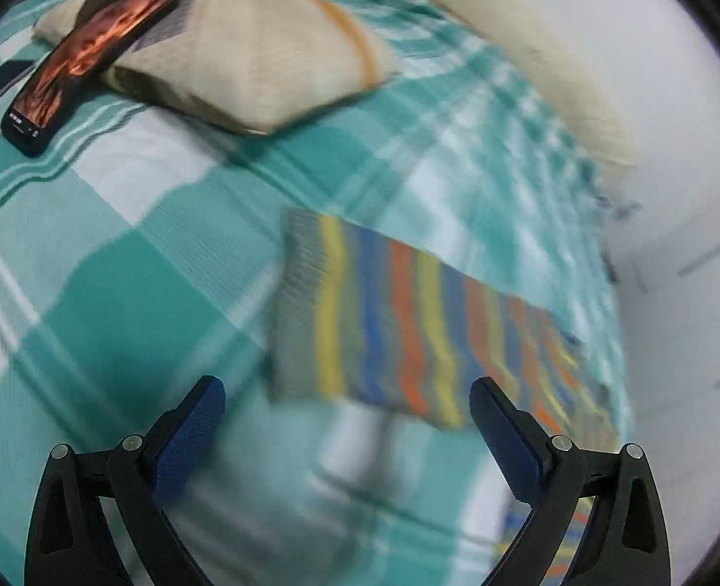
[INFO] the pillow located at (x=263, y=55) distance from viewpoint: 12.5 centimetres.
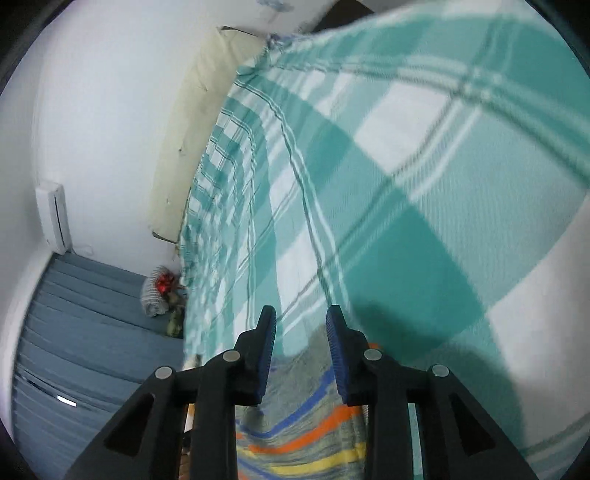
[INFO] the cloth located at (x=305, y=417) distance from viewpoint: 14.5 centimetres.
